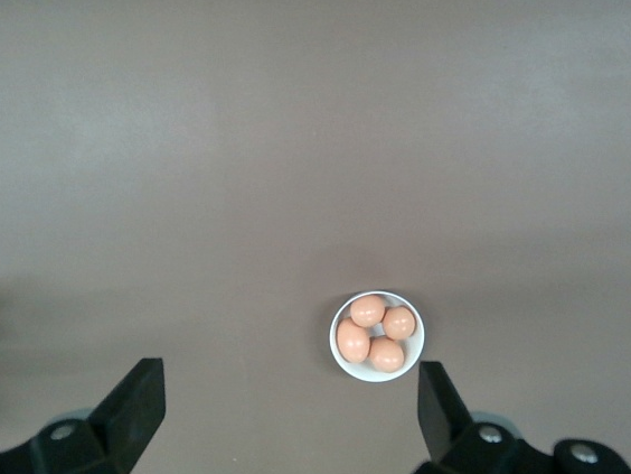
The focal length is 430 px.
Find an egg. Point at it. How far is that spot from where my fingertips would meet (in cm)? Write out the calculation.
Where the fingertips would meet: pixel (295, 370), depth ≈ 16.4 cm
Egg: pixel (351, 338), depth ≈ 54.2 cm
Forward = object depth - fingertip depth = 54.2 - 16.4 = 37.8 cm
Right of the fingertips ≈ 4.6 cm
Down from the fingertips ≈ 9.8 cm
Distance = sqrt(forward^2 + right^2 + down^2) = sqrt(37.8^2 + 4.6^2 + 9.8^2) = 39.3 cm
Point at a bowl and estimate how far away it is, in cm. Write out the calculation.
Location: (364, 372)
Edges: (329, 336), (424, 336)
Size in the image = 424 - 329 = 95 px
Physical size ≈ 12.0 cm
Depth = focal length * physical size / size in the image = 430 * 12.0 / 95 = 54.3 cm
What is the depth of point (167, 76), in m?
0.55
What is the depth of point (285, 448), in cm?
61.0
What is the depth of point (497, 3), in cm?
53.5
